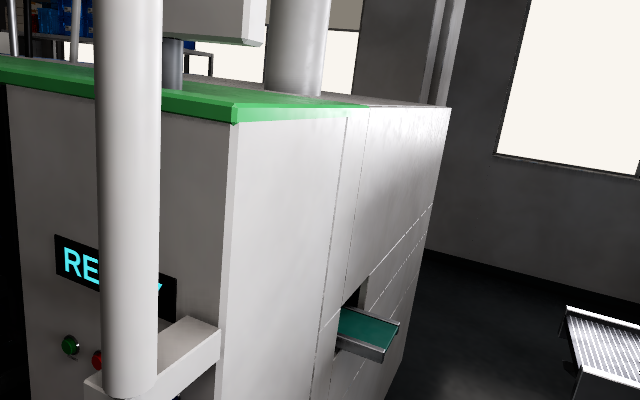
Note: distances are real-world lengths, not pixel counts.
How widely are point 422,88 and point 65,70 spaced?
1.953m

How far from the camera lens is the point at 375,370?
1.416m

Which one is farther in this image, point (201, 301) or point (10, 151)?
point (10, 151)

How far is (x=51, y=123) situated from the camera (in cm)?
50.9

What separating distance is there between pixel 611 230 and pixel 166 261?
11.568 ft

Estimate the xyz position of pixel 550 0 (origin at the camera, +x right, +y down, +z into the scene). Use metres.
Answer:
(1.678, -1.452, 3.034)

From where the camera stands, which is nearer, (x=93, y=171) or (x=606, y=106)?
(x=93, y=171)

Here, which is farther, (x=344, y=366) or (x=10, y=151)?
(x=344, y=366)

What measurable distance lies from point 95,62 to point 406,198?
1063 millimetres

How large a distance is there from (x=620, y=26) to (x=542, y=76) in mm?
551

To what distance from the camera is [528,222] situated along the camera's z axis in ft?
10.919

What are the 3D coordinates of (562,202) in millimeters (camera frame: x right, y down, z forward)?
(1862, 19, 3201)

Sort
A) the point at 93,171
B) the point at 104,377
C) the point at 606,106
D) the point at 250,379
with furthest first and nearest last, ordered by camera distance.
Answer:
the point at 606,106, the point at 250,379, the point at 93,171, the point at 104,377

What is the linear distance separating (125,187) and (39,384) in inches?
21.15

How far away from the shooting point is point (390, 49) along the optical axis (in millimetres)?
2317

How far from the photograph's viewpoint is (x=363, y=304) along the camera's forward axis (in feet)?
3.471

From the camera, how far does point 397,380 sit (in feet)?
6.925

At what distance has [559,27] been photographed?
304.3 centimetres

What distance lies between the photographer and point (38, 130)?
52.2 centimetres

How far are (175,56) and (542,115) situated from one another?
3.328 metres

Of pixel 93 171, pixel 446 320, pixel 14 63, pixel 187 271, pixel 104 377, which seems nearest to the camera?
pixel 104 377

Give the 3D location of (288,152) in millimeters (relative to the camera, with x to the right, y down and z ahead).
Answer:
(-38, -58, 508)

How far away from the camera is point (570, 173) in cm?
314.1
